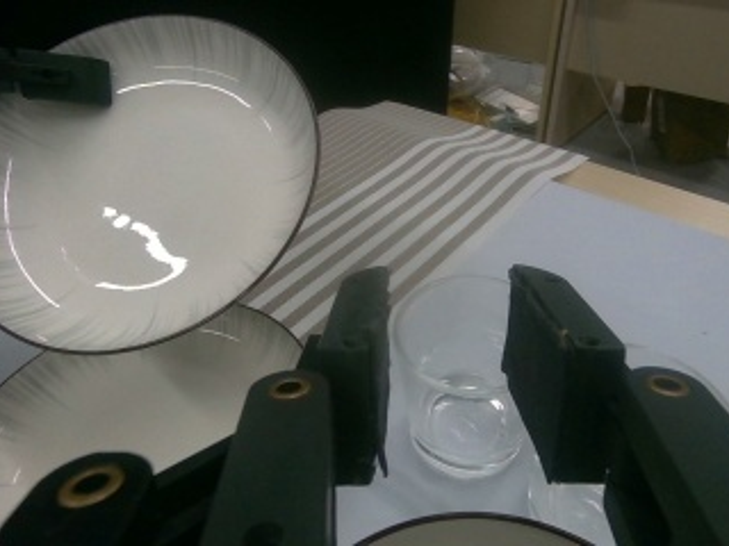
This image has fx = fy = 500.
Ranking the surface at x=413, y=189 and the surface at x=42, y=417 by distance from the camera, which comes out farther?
Of the surface at x=413, y=189 and the surface at x=42, y=417, the one with the larger depth is the surface at x=413, y=189.

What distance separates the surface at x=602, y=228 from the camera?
The estimated depth of the surface at x=602, y=228 from the camera is 40.5 cm.

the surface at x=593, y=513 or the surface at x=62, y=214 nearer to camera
In the comparison between the surface at x=593, y=513 and the surface at x=62, y=214, the closer to the camera is the surface at x=593, y=513.

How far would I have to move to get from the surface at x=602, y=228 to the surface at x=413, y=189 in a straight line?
The 3D distance between the surface at x=602, y=228 and the surface at x=413, y=189 comes to 17.5 cm.

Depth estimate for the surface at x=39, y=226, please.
The distance from the camera to the surface at x=39, y=226 is 26.7 cm.

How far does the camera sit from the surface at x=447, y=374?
The camera's distance to the surface at x=447, y=374 comes out to 27.2 cm.

